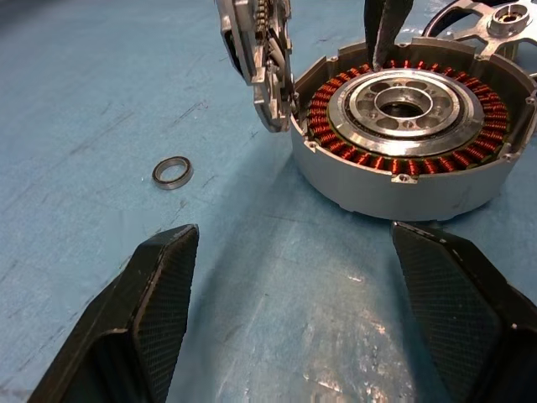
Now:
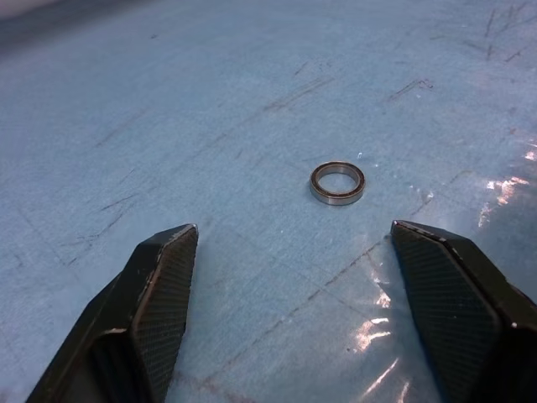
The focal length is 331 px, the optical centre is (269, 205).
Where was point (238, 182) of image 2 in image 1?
[42, 225]
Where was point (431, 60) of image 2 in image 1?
[211, 82]
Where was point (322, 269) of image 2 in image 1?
[101, 281]
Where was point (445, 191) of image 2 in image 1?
[198, 195]
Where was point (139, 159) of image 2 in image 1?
out of view
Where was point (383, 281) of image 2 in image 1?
hidden
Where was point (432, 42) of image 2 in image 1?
[216, 65]
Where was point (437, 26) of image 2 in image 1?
[222, 49]
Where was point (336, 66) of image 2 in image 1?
[136, 101]
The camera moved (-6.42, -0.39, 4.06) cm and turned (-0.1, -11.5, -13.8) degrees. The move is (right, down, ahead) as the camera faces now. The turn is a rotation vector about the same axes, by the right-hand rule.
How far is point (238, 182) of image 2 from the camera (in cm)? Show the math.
In image 1: (42, 225)
Lens distortion: small
With the camera's turn undone = (42, 225) rotated by (0.1, 11.5, 13.8) degrees = (130, 181)
Parallax in x = 130 - 238 = -108 px
Pixels from centre = 130 - 269 = -139 px
Depth = (focal length * move right - pixels from centre * move ahead) / parallax = (331 * (-6.42) - (-139) * 4.06) / (-108) = (-2125.02 - (-564.34)) / (-108) = -1560.68 / (-108) = 14.5 cm
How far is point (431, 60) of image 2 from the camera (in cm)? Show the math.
In image 1: (211, 82)
Lens distortion: small
With the camera's turn undone = (211, 82) rotated by (0.1, 11.5, 13.8) degrees = (308, 80)
Parallax in x = 308 - 431 = -123 px
Pixels from centre = 308 - 269 = 39 px
Depth = (focal length * move right - pixels from centre * move ahead) / parallax = (331 * (-6.42) - 39 * 4.06) / (-123) = (-2125.02 - 158.34) / (-123) = -2283.36 / (-123) = 18.6 cm
